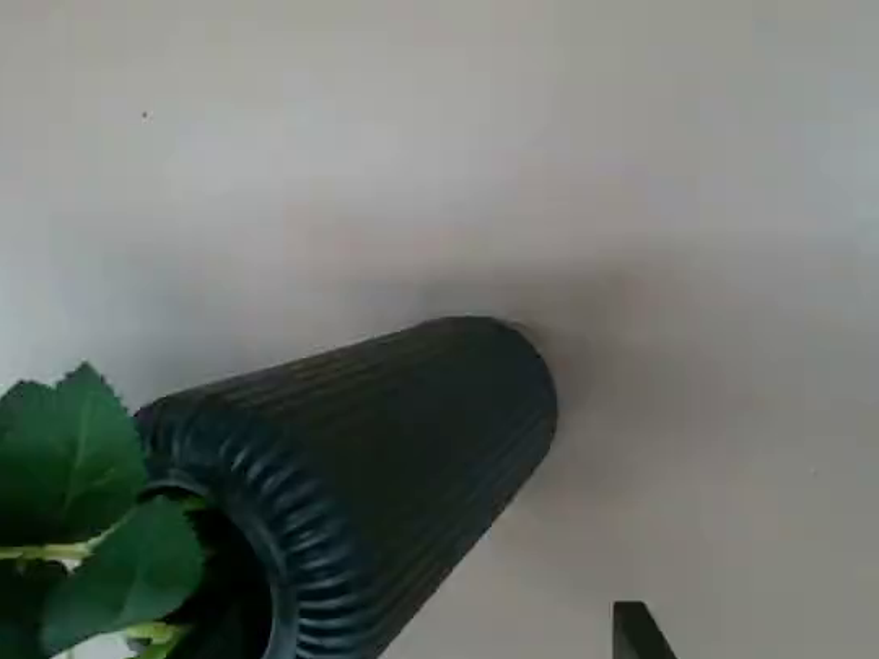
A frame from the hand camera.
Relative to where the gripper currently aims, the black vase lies 0.018 m left and 0.034 m up.
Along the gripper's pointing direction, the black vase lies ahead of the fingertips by 0.009 m.
